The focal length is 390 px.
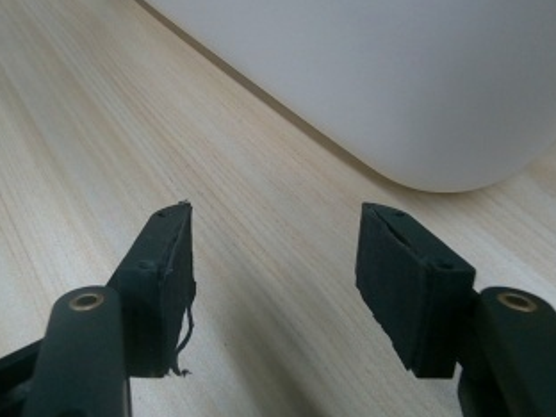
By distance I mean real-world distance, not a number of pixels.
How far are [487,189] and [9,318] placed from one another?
6.81 inches

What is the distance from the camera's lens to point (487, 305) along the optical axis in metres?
0.07

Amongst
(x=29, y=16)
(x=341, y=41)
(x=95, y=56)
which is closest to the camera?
(x=341, y=41)

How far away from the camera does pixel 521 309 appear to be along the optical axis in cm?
6.7

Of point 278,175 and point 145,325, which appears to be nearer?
point 145,325

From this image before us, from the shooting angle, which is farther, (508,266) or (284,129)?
(284,129)

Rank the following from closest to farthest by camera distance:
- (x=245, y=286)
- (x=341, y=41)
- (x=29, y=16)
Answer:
(x=341, y=41)
(x=245, y=286)
(x=29, y=16)

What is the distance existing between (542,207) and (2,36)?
0.901 ft

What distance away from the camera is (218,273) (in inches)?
5.17

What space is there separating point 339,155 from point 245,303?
0.07 m

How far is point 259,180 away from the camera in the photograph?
0.15 meters

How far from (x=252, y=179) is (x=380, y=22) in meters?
0.07

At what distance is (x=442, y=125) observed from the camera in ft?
0.35

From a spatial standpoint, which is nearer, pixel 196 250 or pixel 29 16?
pixel 196 250

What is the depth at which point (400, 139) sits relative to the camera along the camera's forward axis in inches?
4.64

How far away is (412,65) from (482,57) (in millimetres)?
15

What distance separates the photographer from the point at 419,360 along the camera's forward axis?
0.07 m

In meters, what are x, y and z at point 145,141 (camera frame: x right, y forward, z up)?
(-0.057, 0.162, 0.029)

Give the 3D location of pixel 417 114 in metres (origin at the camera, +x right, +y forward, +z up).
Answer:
(0.037, 0.108, 0.025)

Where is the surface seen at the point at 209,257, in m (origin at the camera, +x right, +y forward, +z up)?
(-0.024, 0.134, -0.017)

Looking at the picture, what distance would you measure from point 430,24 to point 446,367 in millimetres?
71

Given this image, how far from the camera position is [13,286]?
13.1 centimetres

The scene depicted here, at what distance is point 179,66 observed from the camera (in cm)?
18.5
